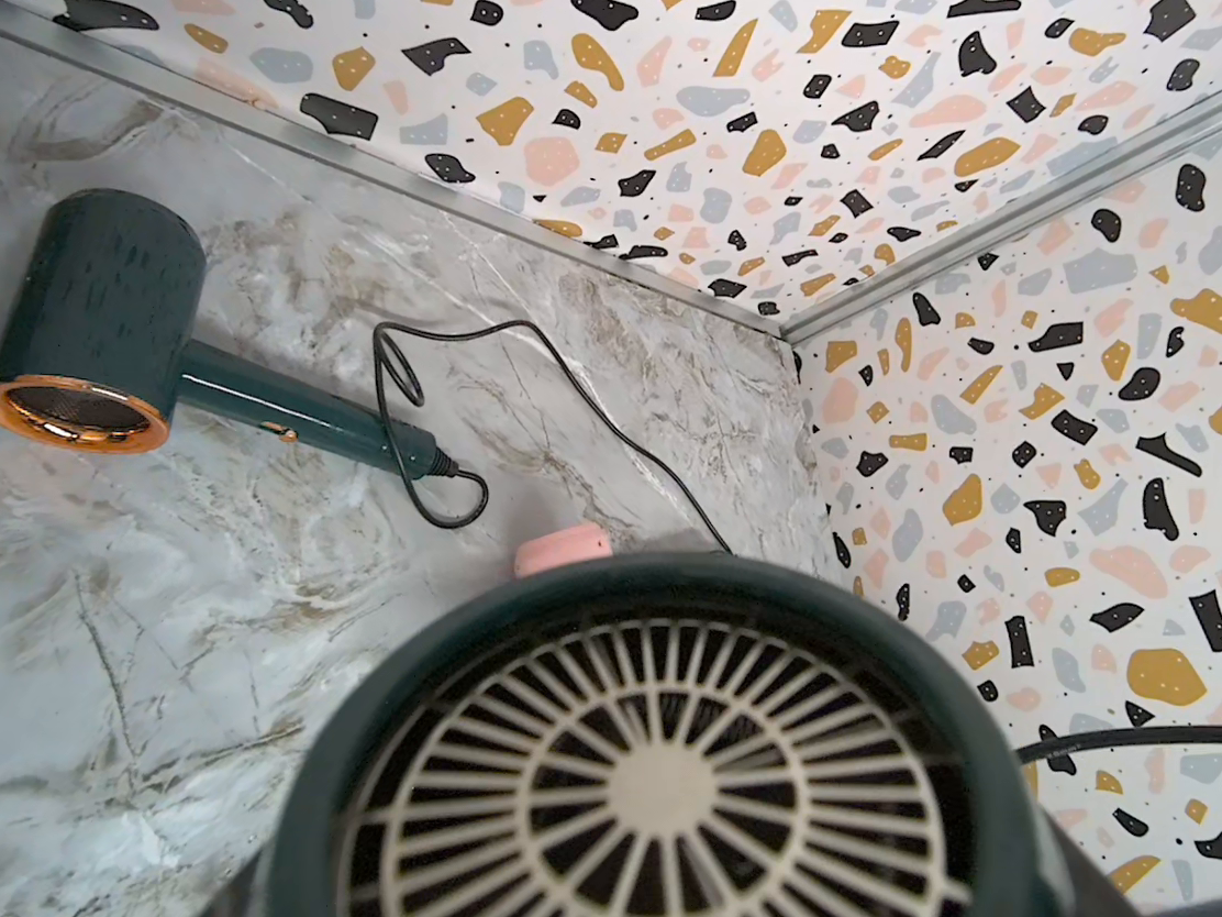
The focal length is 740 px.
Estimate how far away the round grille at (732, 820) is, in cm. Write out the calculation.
Physical span ≈ 5.7 cm
Edge pixels: (351, 820), (968, 820)
Apparent span = 968 - 351 = 617 px
Depth = focal length * physical span / apparent span = 740 * 5.7 / 617 = 6.8 cm
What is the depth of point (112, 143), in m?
0.449
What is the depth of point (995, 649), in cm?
86.1
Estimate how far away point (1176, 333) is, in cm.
78.9
